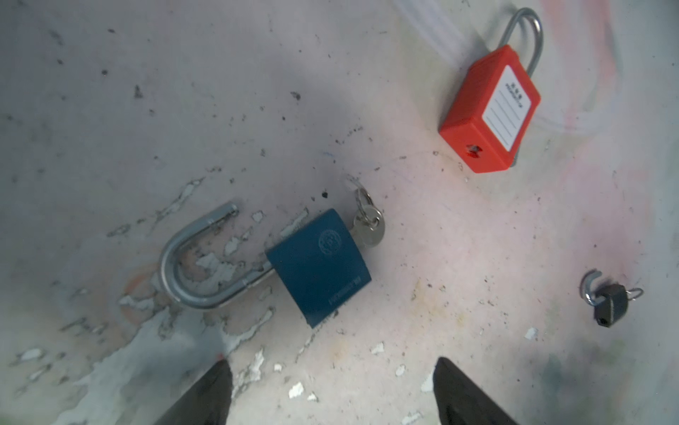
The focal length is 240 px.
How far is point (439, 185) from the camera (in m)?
0.139
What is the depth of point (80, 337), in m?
0.084
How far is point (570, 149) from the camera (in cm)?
18.6
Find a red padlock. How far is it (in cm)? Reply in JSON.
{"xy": [496, 102], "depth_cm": 12.0}
